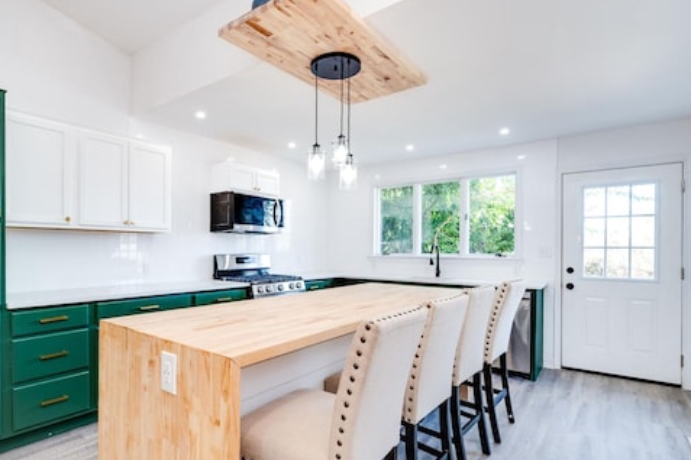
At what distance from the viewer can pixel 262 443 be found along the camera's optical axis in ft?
4.16

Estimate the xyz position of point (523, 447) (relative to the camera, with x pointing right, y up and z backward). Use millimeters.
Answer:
(1086, -1350, -2519)

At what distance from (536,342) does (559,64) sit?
247cm

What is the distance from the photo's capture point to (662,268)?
387 centimetres

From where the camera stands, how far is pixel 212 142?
418cm

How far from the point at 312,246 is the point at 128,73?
3048 mm

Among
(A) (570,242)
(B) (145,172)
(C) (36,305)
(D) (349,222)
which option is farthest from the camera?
(D) (349,222)

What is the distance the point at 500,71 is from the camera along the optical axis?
275 centimetres

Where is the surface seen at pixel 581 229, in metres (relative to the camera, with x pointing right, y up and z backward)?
(2.33, -0.01, -4.24)

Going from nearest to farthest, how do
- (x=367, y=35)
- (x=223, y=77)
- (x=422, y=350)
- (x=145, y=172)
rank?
(x=422, y=350) → (x=367, y=35) → (x=223, y=77) → (x=145, y=172)

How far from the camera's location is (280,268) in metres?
5.01

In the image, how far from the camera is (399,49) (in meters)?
2.39

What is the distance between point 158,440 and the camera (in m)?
1.27

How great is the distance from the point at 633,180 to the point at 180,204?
4329 millimetres

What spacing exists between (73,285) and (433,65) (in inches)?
123

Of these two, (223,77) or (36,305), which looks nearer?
(36,305)

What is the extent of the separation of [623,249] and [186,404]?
426 cm

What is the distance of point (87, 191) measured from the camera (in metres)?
2.84

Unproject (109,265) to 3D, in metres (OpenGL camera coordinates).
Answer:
(-2.04, -0.31, -3.25)

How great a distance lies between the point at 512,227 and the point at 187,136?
11.8 feet

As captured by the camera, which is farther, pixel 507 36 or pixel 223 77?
pixel 223 77

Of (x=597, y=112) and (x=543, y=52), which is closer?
(x=543, y=52)

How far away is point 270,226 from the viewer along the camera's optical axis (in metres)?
4.36
